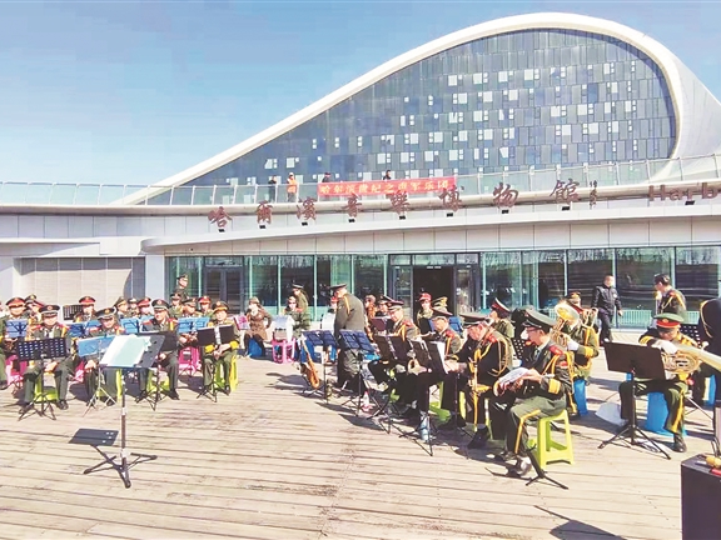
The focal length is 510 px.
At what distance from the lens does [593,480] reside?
19.0 ft

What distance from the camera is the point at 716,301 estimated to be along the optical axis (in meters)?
7.29

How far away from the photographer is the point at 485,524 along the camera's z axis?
186 inches

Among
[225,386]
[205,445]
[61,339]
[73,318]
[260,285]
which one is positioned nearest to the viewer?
[205,445]

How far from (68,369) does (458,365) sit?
7100 millimetres

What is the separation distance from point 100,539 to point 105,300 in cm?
2340

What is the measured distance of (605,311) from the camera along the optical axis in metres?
14.0

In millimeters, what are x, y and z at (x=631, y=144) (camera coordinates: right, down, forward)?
(24484, -11405, 48101)

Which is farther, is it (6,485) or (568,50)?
(568,50)

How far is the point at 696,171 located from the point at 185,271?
913 inches

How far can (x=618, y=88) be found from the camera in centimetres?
4759

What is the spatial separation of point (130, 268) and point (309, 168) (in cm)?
2495

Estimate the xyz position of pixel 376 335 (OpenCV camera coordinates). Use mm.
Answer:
(248, 1086, 8520)

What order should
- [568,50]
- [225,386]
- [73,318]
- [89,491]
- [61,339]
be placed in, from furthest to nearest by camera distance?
[568,50], [73,318], [225,386], [61,339], [89,491]

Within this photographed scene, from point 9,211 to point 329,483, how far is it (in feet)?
87.5

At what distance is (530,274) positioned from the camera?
65.7ft

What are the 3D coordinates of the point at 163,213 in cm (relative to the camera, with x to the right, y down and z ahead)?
(-1034, -298, 2639)

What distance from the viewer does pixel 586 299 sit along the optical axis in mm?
19634

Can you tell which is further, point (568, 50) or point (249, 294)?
point (568, 50)

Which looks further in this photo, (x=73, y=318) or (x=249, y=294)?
(x=249, y=294)

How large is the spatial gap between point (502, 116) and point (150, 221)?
115 feet

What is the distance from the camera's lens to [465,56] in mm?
49298

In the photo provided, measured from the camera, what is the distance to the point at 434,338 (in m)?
8.36
